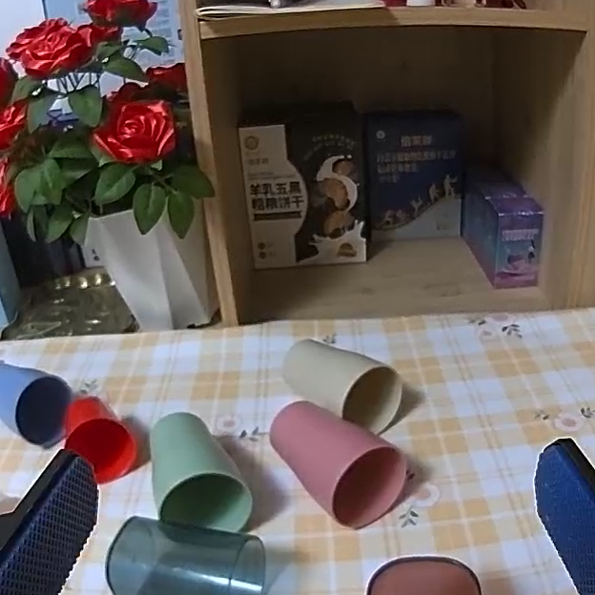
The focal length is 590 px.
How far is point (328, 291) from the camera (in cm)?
81.4
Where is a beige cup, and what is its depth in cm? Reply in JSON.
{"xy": [333, 383], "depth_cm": 49.7}
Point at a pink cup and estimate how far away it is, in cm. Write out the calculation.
Position in the image: (307, 431)
Opposite edges: (287, 406), (389, 508)
Size in the image = √((389 - 287)² + (508 - 406)²) = 144 px
Physical size ≈ 11.7 cm
Distance from the camera = focal length × physical size / size in the image = 590 × 11.7 / 144 = 47.9 cm
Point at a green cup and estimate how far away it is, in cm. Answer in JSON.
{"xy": [185, 465], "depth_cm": 40.4}
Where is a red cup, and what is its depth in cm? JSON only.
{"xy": [94, 431], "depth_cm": 48.7}
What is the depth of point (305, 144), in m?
0.800
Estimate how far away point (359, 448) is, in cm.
40.8
